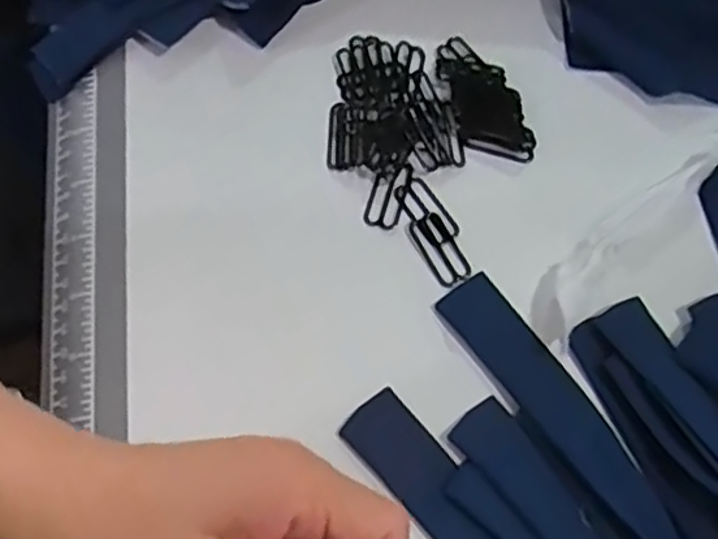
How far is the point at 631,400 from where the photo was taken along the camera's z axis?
0.305 m

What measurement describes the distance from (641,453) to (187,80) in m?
0.250

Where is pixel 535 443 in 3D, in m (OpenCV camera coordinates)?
(0.070, 0.069, 0.305)

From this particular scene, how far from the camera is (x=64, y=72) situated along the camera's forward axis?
0.343 m

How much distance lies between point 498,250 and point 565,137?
6.6 centimetres

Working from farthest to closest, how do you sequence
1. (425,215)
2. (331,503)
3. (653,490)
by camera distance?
(425,215)
(653,490)
(331,503)

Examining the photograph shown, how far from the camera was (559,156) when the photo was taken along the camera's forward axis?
13.63 inches

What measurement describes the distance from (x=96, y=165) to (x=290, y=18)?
0.366 feet

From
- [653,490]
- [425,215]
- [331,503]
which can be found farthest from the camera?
[425,215]

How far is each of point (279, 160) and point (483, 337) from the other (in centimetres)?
11.6

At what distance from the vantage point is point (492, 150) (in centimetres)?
34.5

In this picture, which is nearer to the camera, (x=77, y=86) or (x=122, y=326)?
(x=122, y=326)

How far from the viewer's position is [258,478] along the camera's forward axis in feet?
0.713

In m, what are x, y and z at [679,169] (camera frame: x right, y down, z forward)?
(0.144, -0.045, 0.344)

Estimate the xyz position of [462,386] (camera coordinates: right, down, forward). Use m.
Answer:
(0.042, 0.047, 0.310)

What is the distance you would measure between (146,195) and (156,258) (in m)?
0.028

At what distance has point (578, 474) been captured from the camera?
297mm

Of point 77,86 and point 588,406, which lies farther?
point 77,86

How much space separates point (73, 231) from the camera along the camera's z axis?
0.329 m

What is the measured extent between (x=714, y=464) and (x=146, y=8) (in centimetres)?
30.7

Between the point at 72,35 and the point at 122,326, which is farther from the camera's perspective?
the point at 72,35

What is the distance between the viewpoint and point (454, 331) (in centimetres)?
31.8

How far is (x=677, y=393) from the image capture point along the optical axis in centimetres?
30.8
